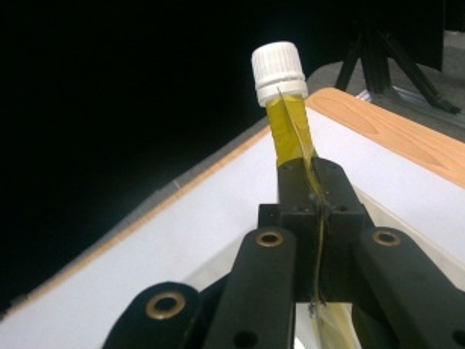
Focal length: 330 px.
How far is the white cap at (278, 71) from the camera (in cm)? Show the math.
Real span ~ 1.7 cm
Edges: (254, 77), (301, 67)
Span in pixels = sqrt((301 - 254)**2 + (77 - 67)**2) = 48 px
Distance = focal length * real span / span in pixels = 330 * 1.7 / 48 = 11.7 cm
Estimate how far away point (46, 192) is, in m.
1.024
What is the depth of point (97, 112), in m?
0.995
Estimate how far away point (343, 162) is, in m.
0.365
